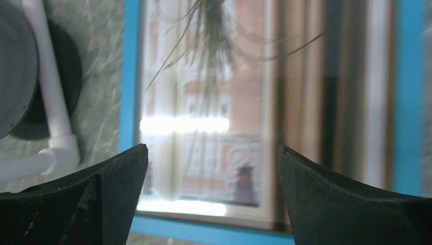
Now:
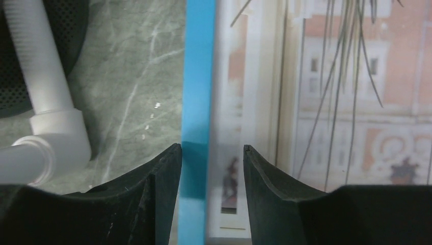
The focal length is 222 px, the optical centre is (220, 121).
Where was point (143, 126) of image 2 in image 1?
[108, 144]
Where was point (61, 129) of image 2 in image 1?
[63, 145]
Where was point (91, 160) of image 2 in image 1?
[79, 164]
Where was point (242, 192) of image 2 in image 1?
[156, 182]
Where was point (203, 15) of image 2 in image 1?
[128, 86]
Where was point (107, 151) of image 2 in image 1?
[89, 158]
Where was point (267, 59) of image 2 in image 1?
[168, 105]
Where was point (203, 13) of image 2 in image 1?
[128, 85]
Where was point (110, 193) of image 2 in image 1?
on the gripper
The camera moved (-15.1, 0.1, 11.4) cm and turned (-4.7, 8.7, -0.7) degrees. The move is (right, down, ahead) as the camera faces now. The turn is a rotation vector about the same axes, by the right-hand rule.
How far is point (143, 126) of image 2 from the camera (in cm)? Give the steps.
Match in image 1: (108, 144)
Lens distortion: small
With the camera's turn undone = (108, 144) rotated by (4.7, -8.7, 0.7) degrees = (62, 125)
Disparity in x = 62 - 143 = -81 px
Pixels from centre = 62 - 220 = -158 px
Depth = (focal length * move right - pixels from centre * move ahead) / disparity = (222 * (-15.1) - (-158) * 11.4) / (-81) = (-3352.2 - (-1801.2)) / (-81) = -1551 / (-81) = 19.1 cm
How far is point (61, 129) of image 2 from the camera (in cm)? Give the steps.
Match in image 1: (63, 145)
Lens distortion: small
With the camera's turn undone = (63, 145) rotated by (4.7, -8.7, 0.7) degrees = (7, 126)
Disparity in x = 7 - 61 = -54 px
Pixels from centre = 7 - 220 = -213 px
Depth = (focal length * move right - pixels from centre * move ahead) / disparity = (222 * (-15.1) - (-213) * 11.4) / (-54) = (-3352.2 - (-2428.2)) / (-54) = -924 / (-54) = 17.1 cm
